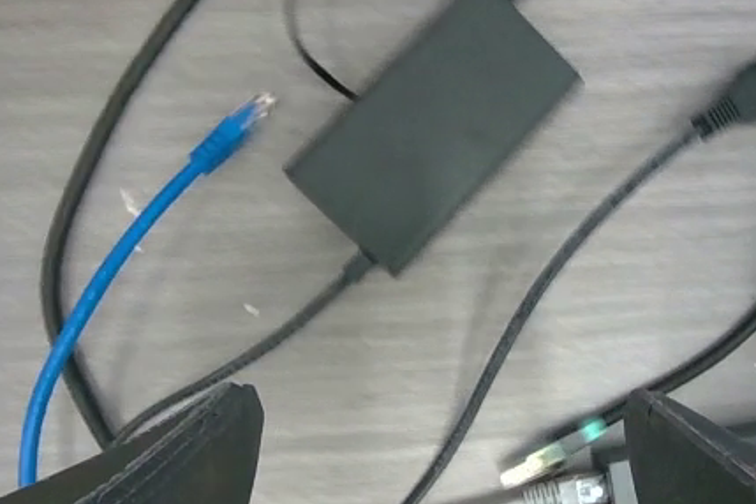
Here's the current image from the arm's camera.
Which of the loose plug at (555,452) or the black connector at (749,94) would a wiper moving downward from the image's top border reach sooner? The black connector
Of the black power brick at (432,120) or the black connector at (749,94), which one would someone be wrong to call the one on the right in this photo? The black power brick
If the picture were mirrored horizontally, on which side of the black connector at (749,94) would the loose plug at (555,452) show up, left or right? Right
